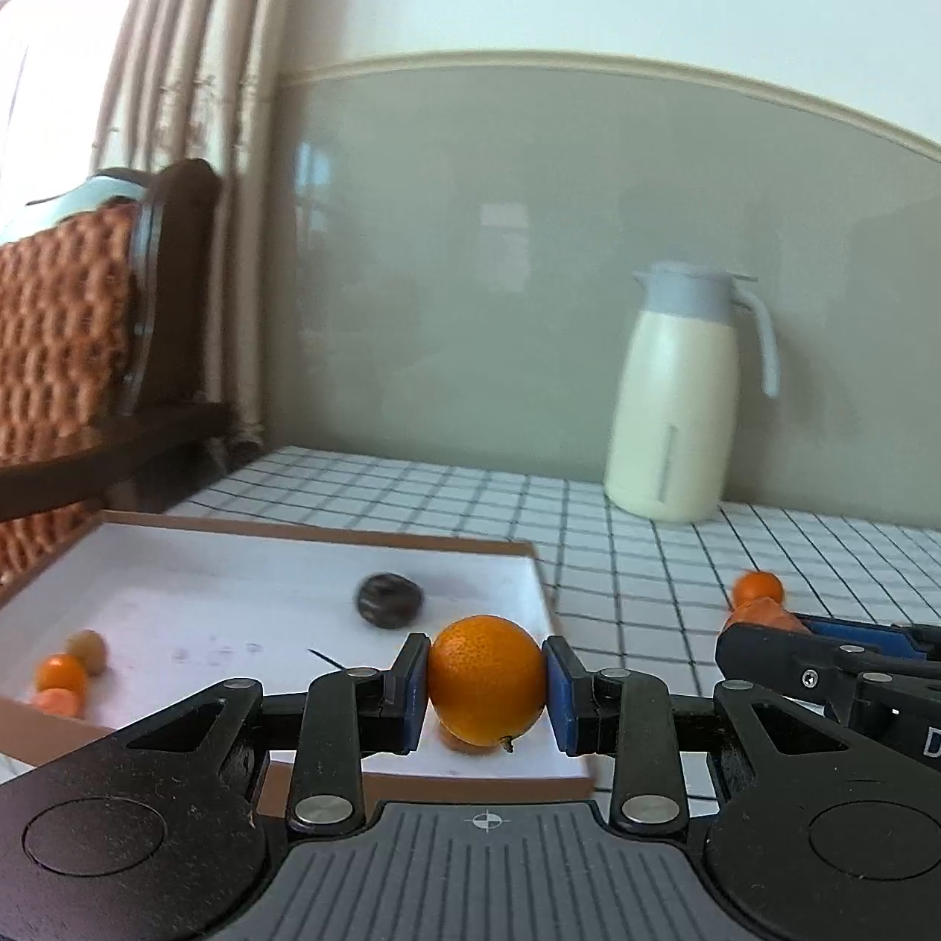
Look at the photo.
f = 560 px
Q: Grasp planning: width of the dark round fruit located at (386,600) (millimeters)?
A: 41 mm.
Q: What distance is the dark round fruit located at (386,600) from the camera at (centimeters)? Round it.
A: 34 cm.
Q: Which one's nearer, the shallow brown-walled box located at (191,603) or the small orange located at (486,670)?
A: The small orange.
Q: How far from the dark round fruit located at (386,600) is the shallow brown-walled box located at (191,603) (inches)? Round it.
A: 6 in.
